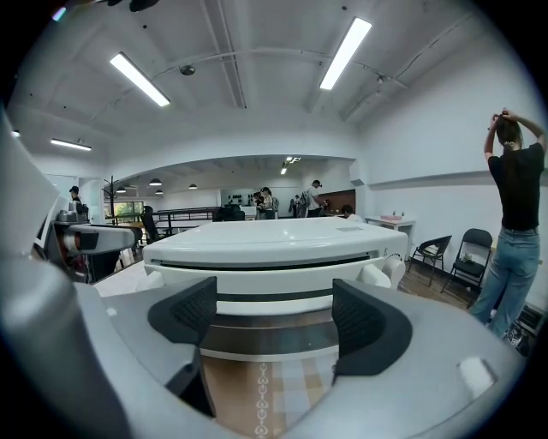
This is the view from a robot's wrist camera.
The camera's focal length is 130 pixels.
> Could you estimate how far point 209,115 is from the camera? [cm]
251.6 centimetres.
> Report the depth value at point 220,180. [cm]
454.2 centimetres.
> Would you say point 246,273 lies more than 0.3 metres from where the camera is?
No.
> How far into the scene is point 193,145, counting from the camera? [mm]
2615 millimetres.
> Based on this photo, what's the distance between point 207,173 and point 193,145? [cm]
182.5 centimetres.
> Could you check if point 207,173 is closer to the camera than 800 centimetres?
Yes.
